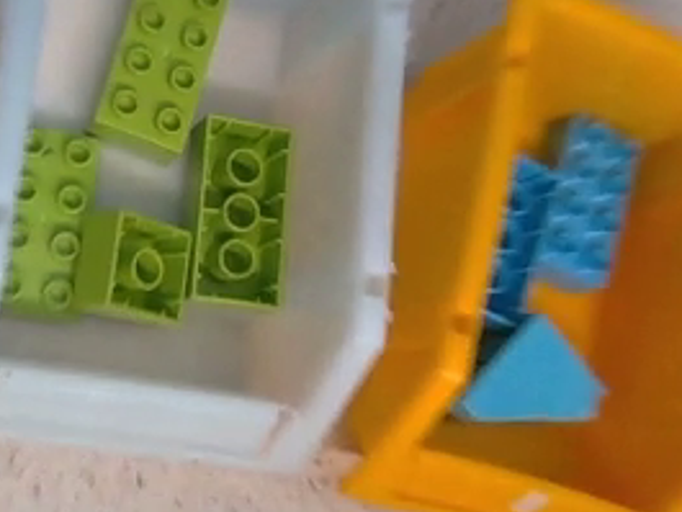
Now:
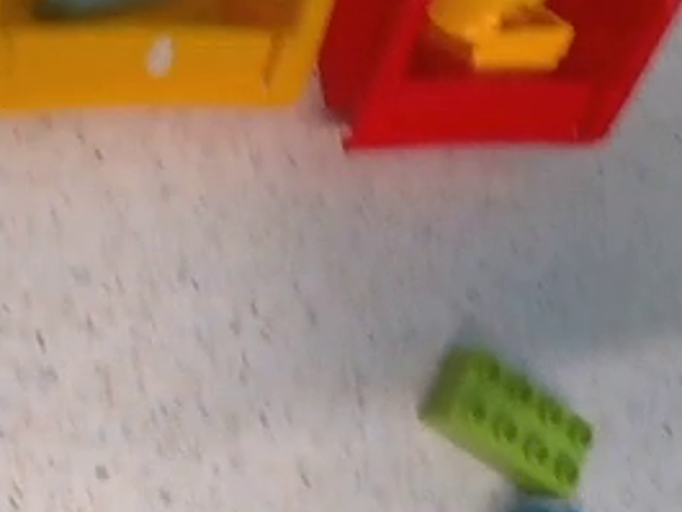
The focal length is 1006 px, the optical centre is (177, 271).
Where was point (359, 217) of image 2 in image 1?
out of view
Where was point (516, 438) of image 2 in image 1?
out of view
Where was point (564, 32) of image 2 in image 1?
out of view
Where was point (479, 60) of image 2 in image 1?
out of view
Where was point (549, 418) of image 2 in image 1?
out of view
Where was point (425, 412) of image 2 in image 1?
out of view
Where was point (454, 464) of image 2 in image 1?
out of view
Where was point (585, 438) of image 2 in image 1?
out of view
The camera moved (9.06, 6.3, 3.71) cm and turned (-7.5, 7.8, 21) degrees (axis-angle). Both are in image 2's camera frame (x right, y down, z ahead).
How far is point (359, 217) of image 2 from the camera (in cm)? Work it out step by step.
Same point in image 1: out of view, so can't triangulate
Estimated depth ≈ 38.8 cm
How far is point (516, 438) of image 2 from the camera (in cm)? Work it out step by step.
Same point in image 1: out of view, so can't triangulate
Estimated depth ≈ 37.2 cm
